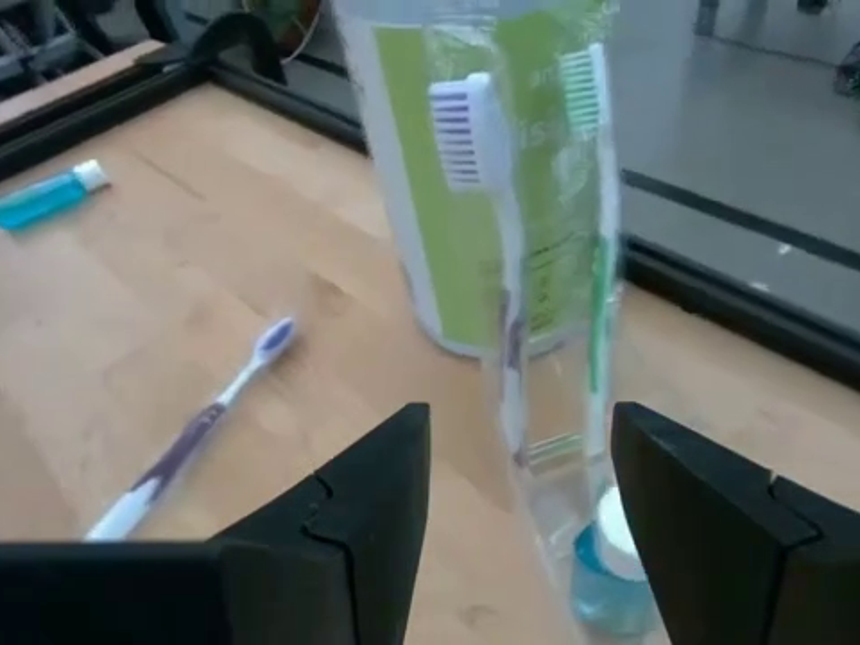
[request] How far do I shift left or right to line up with the brush near (137, 500)? Use m.
[reply] Best guess: 0.173 m to the left.
[request] I'd like the distance from the camera to the brush near (137, 500). Use m.
[reply] Looks like 0.283 m.
[request] Vertically, in the gripper's view, how far is the brush near (137, 500) from the jaws' center line? Use m.
[reply] Looks like 0.125 m down.
